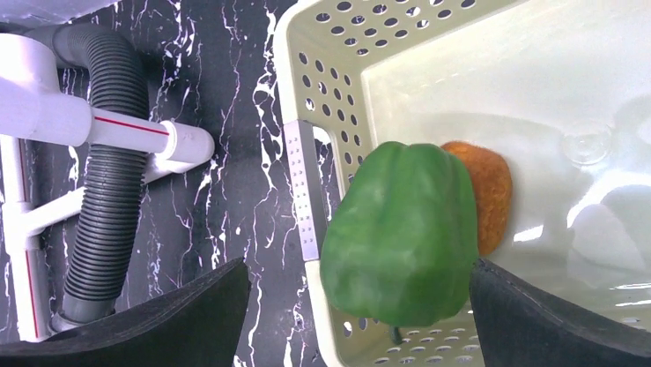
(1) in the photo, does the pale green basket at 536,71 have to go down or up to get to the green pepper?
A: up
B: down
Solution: B
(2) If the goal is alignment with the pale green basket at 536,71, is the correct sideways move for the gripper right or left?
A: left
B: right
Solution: B
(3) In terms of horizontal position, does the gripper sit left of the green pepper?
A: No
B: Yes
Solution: B
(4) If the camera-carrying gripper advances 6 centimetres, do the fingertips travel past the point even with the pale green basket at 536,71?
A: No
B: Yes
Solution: A
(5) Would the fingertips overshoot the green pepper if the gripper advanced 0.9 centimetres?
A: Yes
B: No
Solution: B
